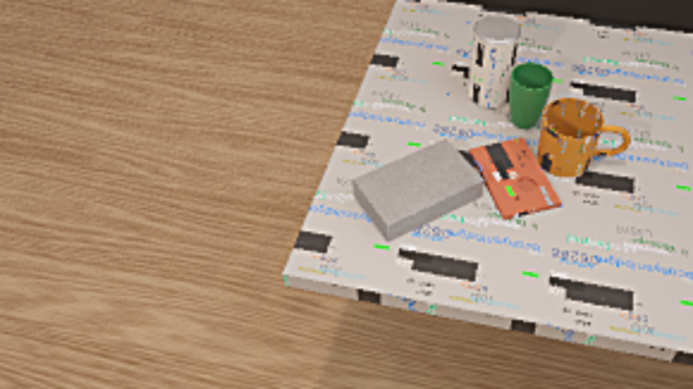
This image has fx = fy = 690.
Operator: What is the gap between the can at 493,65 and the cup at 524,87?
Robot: 11mm
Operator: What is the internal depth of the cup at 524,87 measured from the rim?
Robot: 82mm
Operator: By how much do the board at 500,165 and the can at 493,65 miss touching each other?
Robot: 73mm
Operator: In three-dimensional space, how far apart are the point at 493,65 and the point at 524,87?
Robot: 63mm
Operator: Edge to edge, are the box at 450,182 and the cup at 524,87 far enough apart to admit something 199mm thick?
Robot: nope
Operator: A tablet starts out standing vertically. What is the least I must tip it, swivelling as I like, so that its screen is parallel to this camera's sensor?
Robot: 49 degrees
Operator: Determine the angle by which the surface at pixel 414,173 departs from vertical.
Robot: 90 degrees
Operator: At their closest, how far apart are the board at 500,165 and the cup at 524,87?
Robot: 22mm
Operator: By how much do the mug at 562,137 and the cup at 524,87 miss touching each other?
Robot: 20mm
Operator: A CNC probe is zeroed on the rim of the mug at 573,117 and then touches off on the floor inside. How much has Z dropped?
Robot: 73mm
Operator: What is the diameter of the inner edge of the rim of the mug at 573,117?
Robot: 76mm
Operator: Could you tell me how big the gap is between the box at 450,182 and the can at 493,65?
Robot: 114mm
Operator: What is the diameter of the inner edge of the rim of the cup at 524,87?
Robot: 55mm
